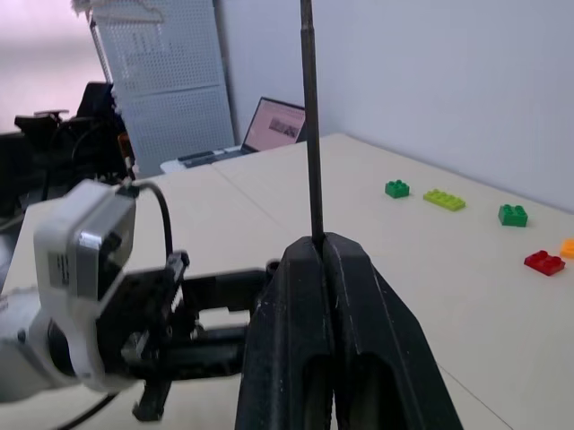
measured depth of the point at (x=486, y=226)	21.0 inches
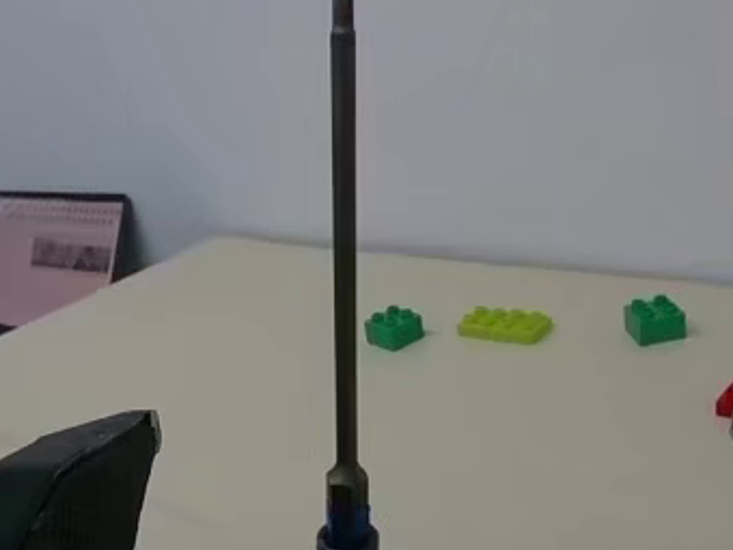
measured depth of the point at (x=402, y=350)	24.7 inches
